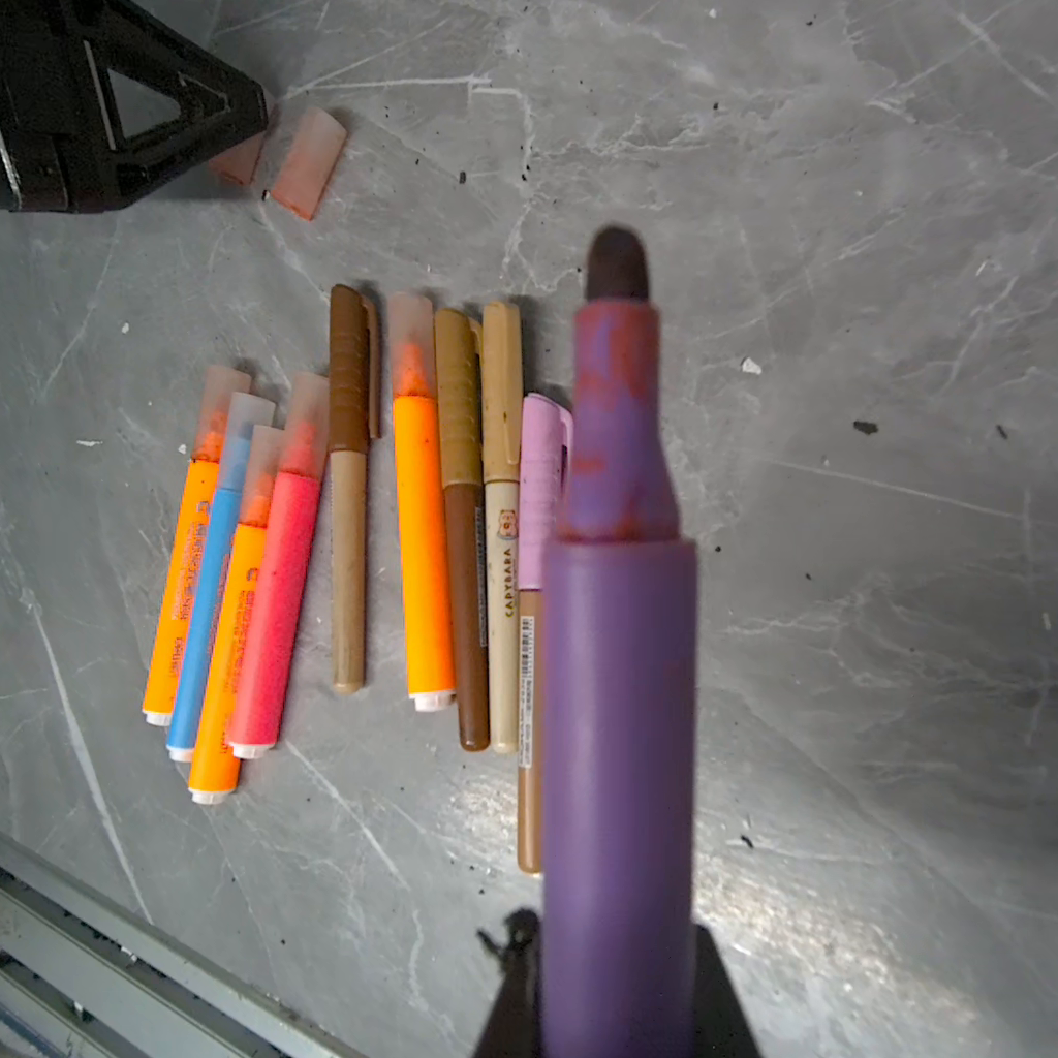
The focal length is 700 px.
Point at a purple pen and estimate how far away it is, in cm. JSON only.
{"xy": [615, 666], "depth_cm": 6.1}
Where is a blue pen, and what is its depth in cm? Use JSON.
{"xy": [250, 412], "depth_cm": 26.9}
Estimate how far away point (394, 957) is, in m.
0.23
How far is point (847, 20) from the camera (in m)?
0.20
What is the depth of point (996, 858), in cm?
17.1
